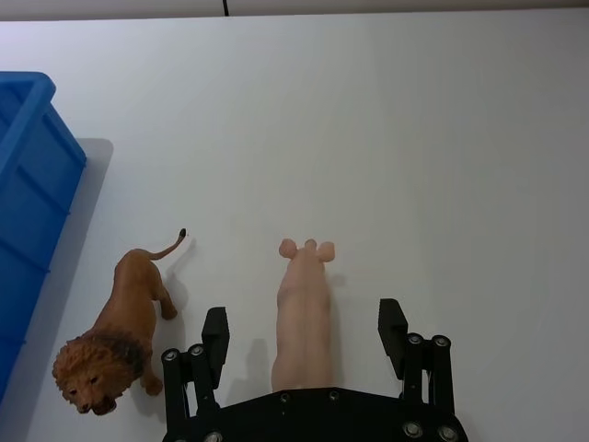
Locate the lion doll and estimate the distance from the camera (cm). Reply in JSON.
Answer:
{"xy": [116, 331], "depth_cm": 16.5}

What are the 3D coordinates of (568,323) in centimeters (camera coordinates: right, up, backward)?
(16.4, -6.1, -21.3)

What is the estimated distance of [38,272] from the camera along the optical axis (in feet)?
0.77

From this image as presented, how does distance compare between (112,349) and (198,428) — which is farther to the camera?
(112,349)

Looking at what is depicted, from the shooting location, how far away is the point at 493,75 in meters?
0.34

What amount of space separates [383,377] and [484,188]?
0.16m

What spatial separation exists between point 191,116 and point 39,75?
115 millimetres

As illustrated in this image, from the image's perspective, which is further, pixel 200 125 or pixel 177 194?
pixel 200 125

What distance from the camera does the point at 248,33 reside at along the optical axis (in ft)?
1.27

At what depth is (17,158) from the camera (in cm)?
21.2

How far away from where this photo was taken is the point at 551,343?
0.21 m

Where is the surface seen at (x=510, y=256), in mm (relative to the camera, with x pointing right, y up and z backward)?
(144, -23, -239)

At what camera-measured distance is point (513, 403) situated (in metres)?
0.19

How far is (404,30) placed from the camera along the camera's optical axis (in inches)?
14.97

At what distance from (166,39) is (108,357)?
0.35m

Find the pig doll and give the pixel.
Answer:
[304, 281]

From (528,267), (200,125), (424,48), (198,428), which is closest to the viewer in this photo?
(198,428)

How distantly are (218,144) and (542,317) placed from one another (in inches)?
10.29

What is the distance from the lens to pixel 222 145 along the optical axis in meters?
0.30
